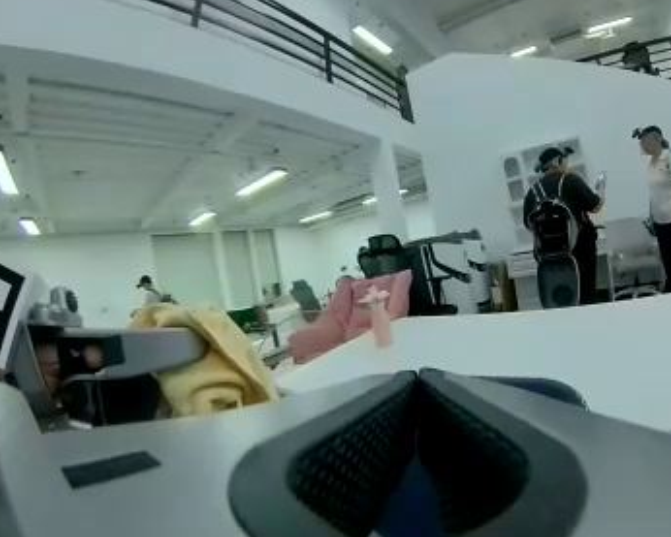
| closest between the white table at (x=652, y=353) and the cloth at (x=208, y=379) | cloth |
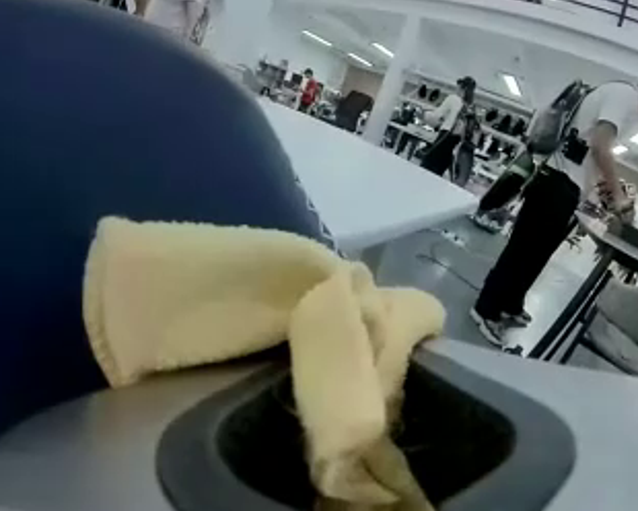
| closest between pixel (x=486, y=219) and pixel (x=282, y=172) | pixel (x=282, y=172) |
